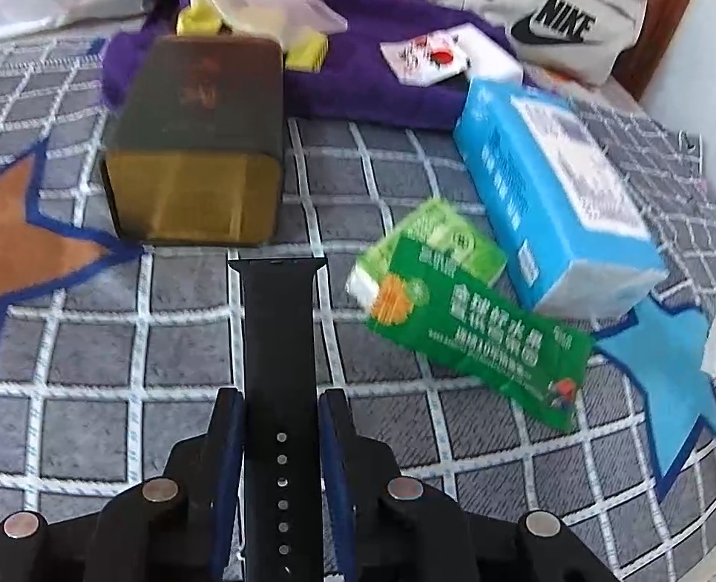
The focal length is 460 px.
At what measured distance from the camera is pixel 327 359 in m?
0.20

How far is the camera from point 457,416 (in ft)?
0.66

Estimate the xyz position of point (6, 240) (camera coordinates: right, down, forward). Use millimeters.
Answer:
(-181, -27, 185)

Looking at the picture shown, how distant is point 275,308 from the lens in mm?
141

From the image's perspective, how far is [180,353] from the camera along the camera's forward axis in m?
0.18

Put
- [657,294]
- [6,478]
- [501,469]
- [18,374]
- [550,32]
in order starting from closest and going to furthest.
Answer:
[6,478] < [18,374] < [501,469] < [657,294] < [550,32]

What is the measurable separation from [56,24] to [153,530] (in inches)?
17.52

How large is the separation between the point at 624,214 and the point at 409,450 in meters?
0.18

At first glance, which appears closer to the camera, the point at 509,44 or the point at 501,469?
the point at 501,469

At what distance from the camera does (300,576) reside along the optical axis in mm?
102

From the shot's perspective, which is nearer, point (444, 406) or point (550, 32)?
point (444, 406)

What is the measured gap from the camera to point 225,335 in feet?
0.63

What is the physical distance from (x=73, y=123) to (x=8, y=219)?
8.9 cm

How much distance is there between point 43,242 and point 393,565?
21.9cm

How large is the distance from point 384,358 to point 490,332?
51 millimetres

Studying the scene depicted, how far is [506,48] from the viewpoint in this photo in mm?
399

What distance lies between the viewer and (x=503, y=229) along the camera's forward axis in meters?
0.27

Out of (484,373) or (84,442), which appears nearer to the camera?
(84,442)

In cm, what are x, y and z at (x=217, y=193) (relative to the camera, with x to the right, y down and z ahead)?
(-6.1, -4.3, 19.0)

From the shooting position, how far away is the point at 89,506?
0.14 metres

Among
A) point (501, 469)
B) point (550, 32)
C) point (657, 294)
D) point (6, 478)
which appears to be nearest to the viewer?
point (6, 478)

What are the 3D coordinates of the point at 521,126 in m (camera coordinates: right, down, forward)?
(0.103, -0.098, 0.254)

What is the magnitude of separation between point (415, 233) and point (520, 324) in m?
0.07
